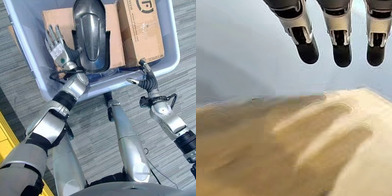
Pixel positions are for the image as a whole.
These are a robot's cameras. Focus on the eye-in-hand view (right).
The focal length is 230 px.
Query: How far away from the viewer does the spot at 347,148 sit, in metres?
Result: ~0.147 metres.
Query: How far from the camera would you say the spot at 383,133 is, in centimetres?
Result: ~17.5 centimetres.
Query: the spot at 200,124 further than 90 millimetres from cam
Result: Yep.
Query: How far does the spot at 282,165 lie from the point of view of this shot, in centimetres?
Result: ~13.9 centimetres.
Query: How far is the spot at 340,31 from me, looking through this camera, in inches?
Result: ~5.8 inches.
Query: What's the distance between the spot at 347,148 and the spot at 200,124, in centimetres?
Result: ~9.6 centimetres.
